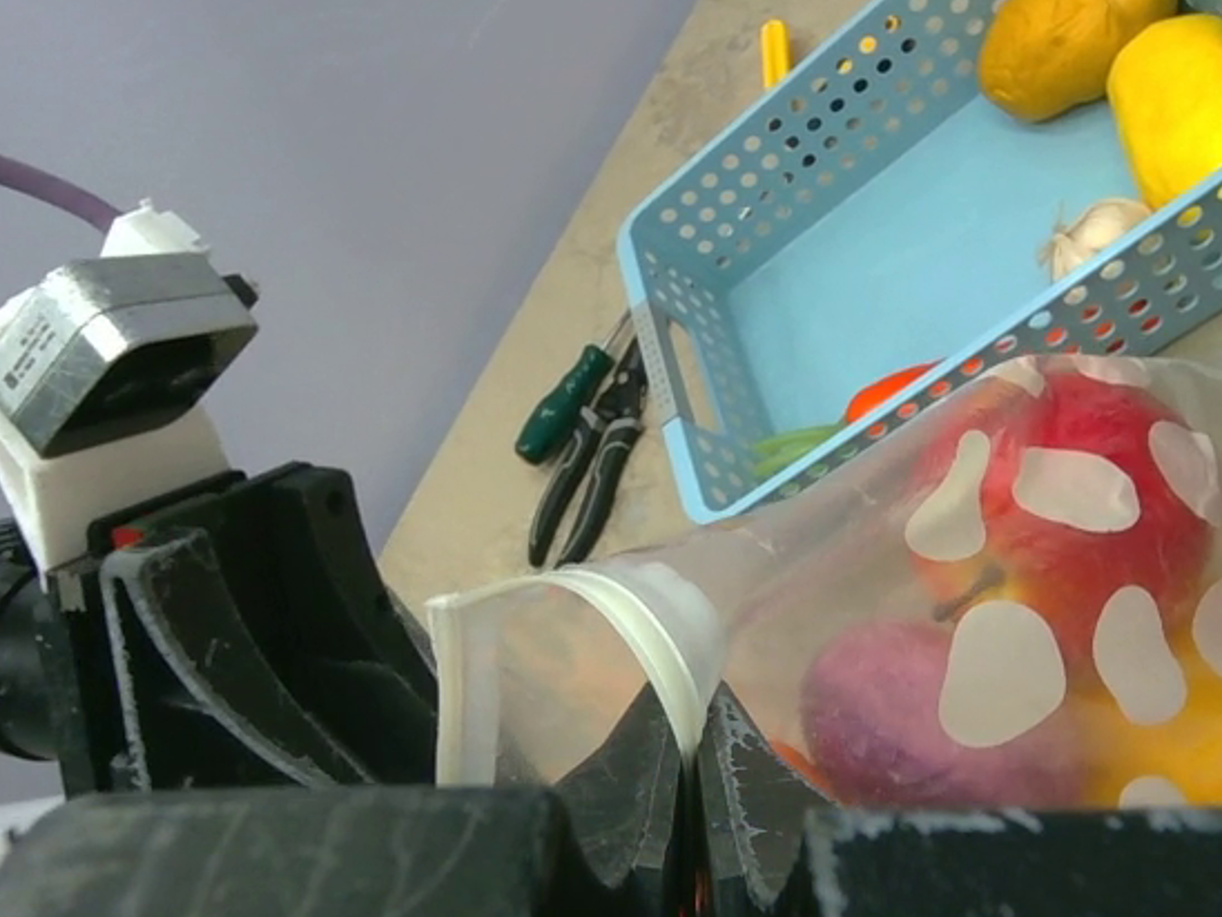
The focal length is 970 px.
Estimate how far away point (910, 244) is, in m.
0.500
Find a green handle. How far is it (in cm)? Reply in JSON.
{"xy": [551, 420], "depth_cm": 61.8}
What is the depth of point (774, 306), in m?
0.546
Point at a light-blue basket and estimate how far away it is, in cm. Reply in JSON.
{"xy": [828, 248], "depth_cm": 53.8}
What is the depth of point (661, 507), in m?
0.556
